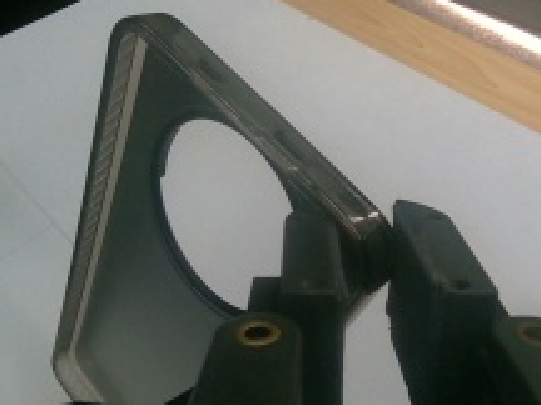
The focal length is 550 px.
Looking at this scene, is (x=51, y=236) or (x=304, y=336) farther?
(x=51, y=236)

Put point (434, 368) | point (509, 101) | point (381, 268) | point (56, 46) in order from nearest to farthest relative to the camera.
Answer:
point (434, 368) → point (381, 268) → point (509, 101) → point (56, 46)

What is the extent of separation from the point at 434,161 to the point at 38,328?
11.20 inches

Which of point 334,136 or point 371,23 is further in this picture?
point 371,23

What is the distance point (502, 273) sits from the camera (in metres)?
0.33

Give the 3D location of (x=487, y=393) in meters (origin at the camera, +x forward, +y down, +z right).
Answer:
(0.072, 0.027, 0.030)

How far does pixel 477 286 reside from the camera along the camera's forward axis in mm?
75

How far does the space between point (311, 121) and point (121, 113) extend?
0.29m

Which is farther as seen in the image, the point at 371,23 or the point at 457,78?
the point at 371,23

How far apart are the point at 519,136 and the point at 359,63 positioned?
0.496 feet

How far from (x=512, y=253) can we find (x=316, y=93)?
8.09 inches

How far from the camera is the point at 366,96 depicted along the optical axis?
1.459 feet

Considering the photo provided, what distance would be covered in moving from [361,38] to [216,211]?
26.1 cm

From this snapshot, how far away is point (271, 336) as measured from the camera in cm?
7.1

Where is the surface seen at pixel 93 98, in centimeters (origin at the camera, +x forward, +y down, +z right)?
(47.1, -8.7, -14.6)

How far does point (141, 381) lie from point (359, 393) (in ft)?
0.46

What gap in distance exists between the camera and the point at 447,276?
0.254 feet

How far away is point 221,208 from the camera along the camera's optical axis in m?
0.38

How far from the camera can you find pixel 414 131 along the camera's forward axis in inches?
16.29

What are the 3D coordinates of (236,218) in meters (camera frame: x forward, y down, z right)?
(0.373, 0.011, -0.022)

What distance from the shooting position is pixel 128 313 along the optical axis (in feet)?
0.60

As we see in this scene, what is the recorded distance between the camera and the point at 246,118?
0.11 meters

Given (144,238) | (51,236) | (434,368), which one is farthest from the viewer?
(51,236)
